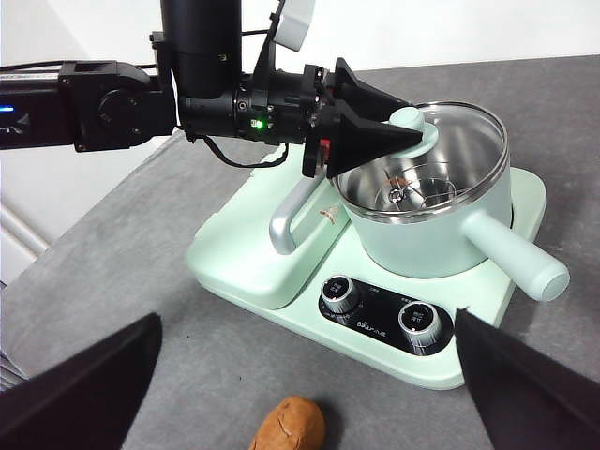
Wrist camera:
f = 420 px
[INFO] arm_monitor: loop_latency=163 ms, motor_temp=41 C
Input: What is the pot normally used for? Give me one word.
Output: Cooking
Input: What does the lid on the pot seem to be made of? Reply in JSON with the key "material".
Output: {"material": "glass"}
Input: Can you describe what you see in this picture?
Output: A black robot arm's gripper is holding the knob of a clear lid on a pale green pot, which sits on a matching two-knob electric cooker on a grey surface, with a brown object in the foreground.
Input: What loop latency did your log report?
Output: The log reported a loop latency of 163 ms.
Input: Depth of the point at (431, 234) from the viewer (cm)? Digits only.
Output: 35.4
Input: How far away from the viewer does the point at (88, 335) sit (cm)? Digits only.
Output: 61.8
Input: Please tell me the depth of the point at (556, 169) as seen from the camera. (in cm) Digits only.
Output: 50.3
